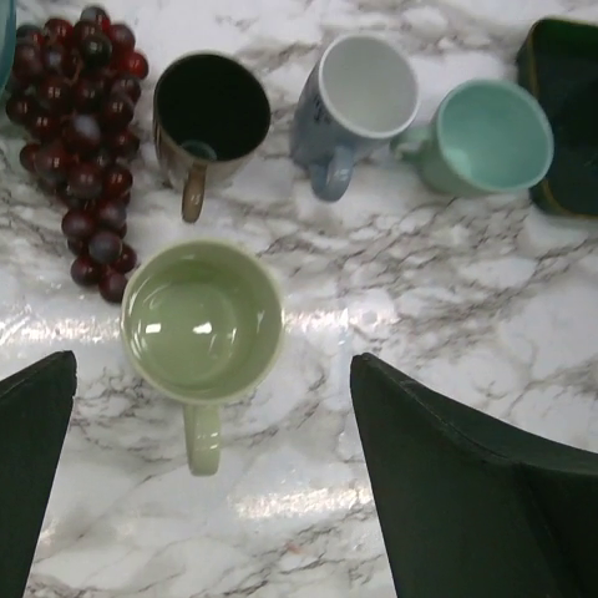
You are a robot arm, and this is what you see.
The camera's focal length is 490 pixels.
So in this shot, is the green cup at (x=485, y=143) right or left of the mug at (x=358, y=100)?
=> right
Is the mug too wide for the robot's fingers, which open to 8.4 centimetres? Answer yes or no.
=> no
